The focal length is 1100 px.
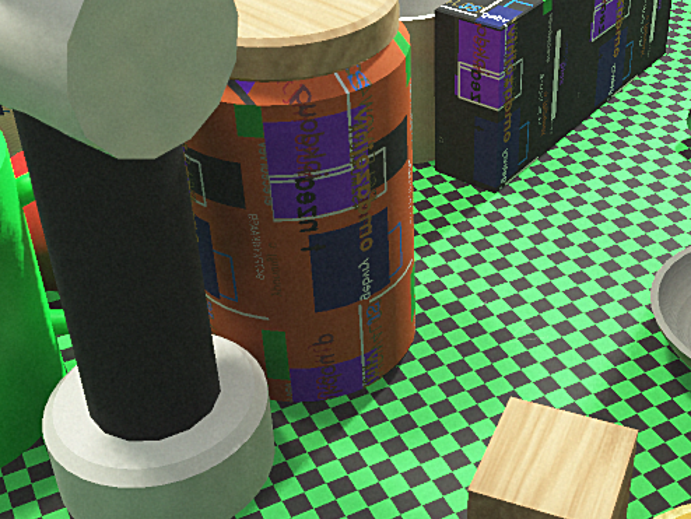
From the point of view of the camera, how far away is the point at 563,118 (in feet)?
1.831

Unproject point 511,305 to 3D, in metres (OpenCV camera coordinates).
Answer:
(0.070, 0.019, 0.461)

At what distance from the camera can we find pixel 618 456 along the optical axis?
335mm

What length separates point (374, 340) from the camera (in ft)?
1.339

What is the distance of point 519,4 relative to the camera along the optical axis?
49.4cm

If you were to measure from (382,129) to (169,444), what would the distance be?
0.122 metres

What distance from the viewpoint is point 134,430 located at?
360 millimetres

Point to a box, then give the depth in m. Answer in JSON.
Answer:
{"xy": [551, 41], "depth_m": 0.518}

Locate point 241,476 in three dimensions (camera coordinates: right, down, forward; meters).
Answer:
(-0.034, 0.071, 0.370)

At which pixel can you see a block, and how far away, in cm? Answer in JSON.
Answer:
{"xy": [549, 505], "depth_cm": 32.2}

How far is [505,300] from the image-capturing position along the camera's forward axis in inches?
18.28

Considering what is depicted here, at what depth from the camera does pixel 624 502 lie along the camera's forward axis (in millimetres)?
350

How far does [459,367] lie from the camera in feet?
1.420
